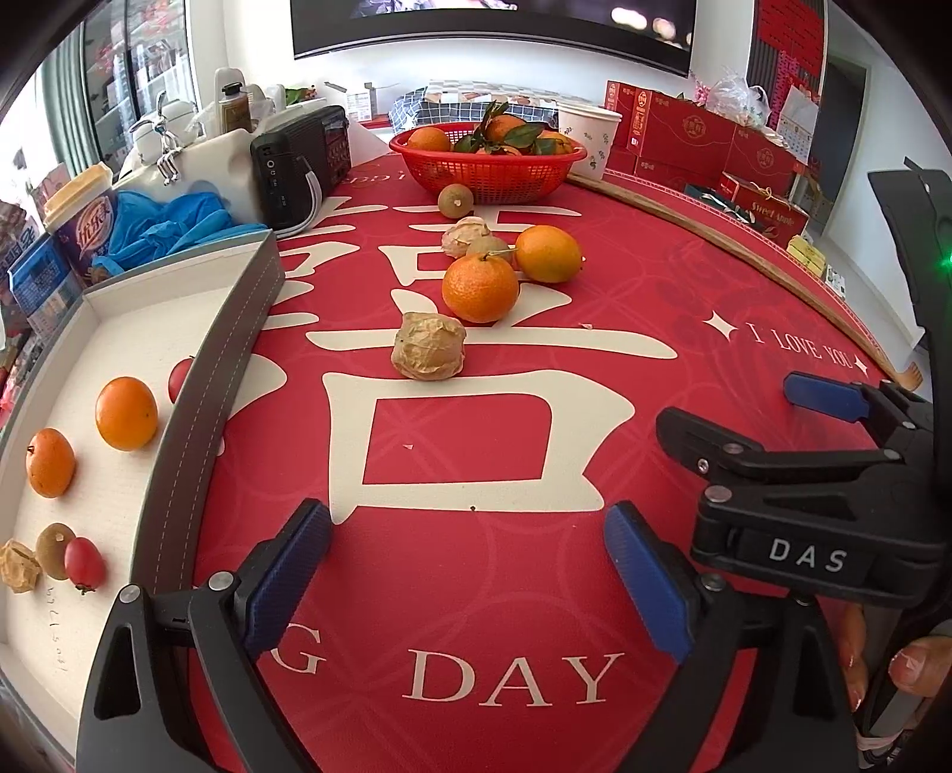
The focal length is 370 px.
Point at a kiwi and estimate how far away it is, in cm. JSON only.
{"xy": [454, 202], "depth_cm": 22.9}
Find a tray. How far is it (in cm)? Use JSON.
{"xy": [203, 301], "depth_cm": 18.8}
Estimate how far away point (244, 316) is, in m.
0.150
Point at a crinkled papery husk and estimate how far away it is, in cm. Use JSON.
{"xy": [428, 347], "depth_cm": 13.5}
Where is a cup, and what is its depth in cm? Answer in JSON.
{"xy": [589, 124], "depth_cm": 27.0}
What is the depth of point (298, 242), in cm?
23.3
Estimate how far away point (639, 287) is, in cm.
19.9
